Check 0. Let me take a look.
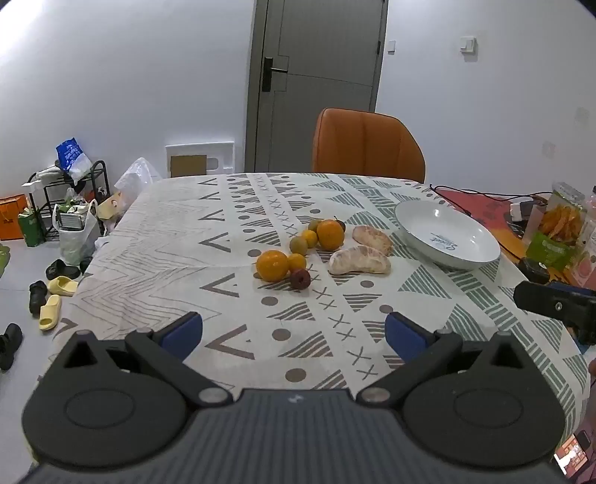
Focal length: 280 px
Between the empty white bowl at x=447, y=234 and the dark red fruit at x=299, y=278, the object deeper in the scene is the empty white bowl.
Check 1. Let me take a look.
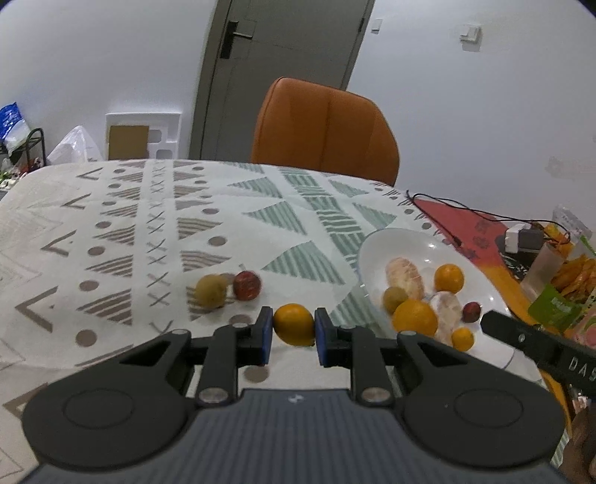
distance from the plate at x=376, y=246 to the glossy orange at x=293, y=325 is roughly 18.7 cm
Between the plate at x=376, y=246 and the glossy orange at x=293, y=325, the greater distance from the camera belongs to the plate.
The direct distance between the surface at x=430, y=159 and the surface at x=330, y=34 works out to 100.8 cm.
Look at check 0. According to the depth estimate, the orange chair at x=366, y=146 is 95.0 cm from the camera.
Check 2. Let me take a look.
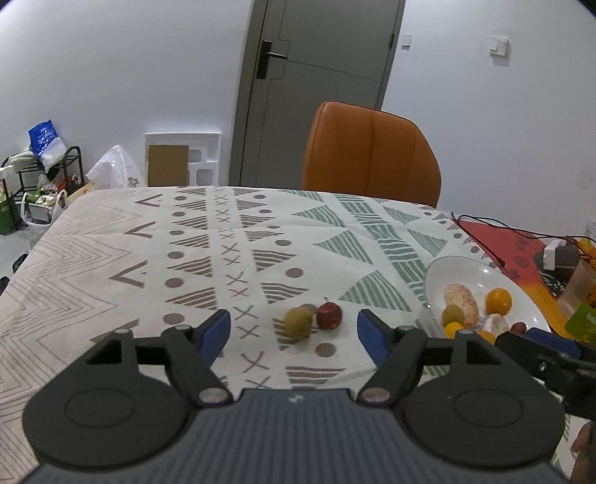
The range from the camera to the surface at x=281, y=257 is 30.9 cm.
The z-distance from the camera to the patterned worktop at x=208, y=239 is 32.2 cm.
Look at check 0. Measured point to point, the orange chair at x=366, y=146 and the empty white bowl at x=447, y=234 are 59.4 cm apart.
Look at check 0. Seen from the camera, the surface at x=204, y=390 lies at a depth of 6.0 cm.
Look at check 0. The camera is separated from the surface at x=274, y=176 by 63.3 cm.
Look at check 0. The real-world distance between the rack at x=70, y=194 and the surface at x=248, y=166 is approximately 126.4 cm.
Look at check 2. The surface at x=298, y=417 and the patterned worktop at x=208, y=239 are 29.4 cm apart.
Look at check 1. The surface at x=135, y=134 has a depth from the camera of 127.5 cm.
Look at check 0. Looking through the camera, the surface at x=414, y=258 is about 39.5 cm away.
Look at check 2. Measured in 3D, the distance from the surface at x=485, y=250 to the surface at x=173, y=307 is 53.7 cm.
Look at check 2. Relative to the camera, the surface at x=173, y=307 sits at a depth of 22.8 cm.
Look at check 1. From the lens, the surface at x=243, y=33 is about 115.7 cm away.
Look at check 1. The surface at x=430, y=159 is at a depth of 101.9 cm.
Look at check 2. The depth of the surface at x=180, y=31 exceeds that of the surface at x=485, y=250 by 60.5 cm.
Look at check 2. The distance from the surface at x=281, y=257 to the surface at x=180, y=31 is 152.8 cm.
